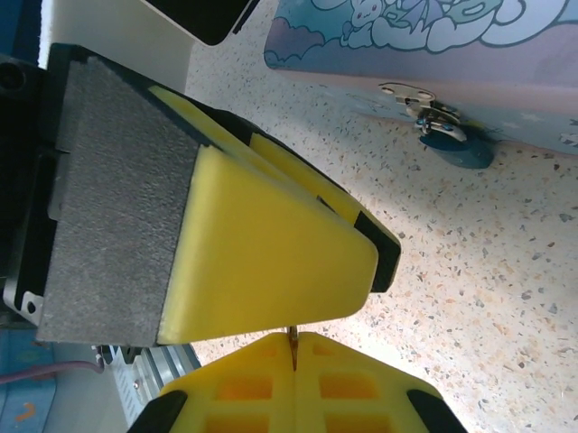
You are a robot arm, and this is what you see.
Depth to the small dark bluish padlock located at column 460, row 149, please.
The camera is 147 millimeters from the small dark bluish padlock located at column 460, row 149.
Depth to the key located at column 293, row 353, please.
The camera is 78 millimeters from the key located at column 293, row 353.
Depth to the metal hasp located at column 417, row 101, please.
The camera is 128 millimeters from the metal hasp located at column 417, row 101.
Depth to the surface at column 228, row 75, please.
The camera is 361 millimeters from the surface at column 228, row 75.
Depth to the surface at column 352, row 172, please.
The camera is 221 millimeters from the surface at column 352, row 172.
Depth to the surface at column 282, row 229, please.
The camera is 61 millimeters from the surface at column 282, row 229.
